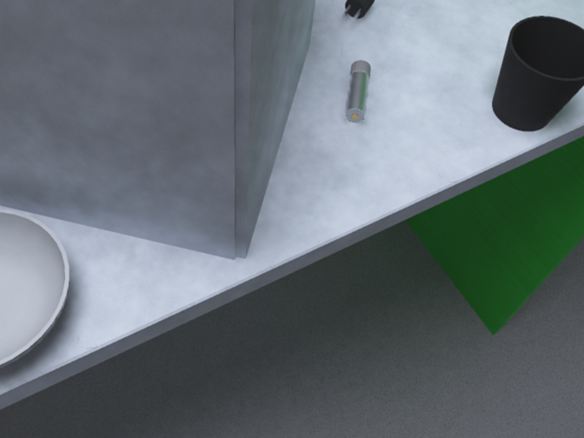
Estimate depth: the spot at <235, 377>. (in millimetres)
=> About 1314 mm
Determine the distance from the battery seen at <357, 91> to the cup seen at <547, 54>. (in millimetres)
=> About 198 mm
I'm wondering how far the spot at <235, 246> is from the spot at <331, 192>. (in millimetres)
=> About 117 mm
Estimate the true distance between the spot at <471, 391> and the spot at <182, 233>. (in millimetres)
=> About 1004 mm
